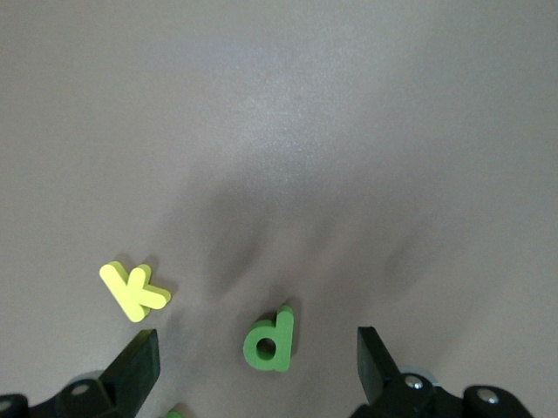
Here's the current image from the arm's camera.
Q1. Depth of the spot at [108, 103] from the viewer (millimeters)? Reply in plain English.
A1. The depth of the spot at [108, 103] is 167 mm.

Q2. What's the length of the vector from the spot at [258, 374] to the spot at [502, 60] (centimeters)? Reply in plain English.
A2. The distance from the spot at [258, 374] to the spot at [502, 60] is 19.9 cm.

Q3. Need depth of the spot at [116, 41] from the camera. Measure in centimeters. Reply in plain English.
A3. The range from the camera to the spot at [116, 41] is 16.4 cm.

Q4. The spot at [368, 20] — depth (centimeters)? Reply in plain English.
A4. Looking through the camera, the spot at [368, 20] is about 16.1 cm away.

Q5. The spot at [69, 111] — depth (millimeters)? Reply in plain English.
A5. Measured from the camera, the spot at [69, 111] is 168 mm away.

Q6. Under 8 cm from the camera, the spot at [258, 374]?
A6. nope

